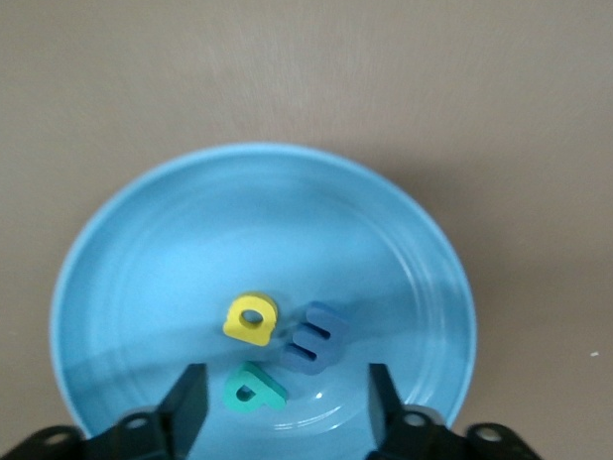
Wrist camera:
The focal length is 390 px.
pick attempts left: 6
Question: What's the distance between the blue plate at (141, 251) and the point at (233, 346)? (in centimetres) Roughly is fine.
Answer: 7 cm.

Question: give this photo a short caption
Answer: colorful letters on a blue plate

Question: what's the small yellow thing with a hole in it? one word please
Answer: letter

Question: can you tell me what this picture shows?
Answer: a blue plate holding three small colorful letter shapes sits on a plain brownish surface, with two black gripper fingers reaching in from the bottom.

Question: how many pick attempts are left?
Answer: there are 6 pick attempts left.

